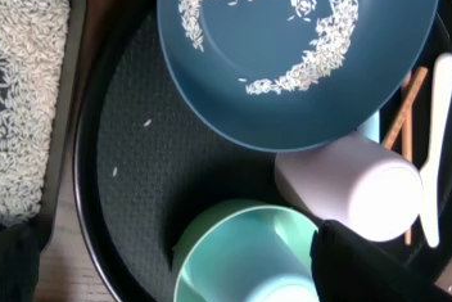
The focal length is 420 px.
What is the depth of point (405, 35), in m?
0.294
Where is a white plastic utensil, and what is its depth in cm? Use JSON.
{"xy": [446, 62], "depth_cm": 34.9}
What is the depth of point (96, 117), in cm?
27.9
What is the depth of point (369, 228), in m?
0.257
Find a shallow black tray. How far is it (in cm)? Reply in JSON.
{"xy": [182, 170], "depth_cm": 30.5}
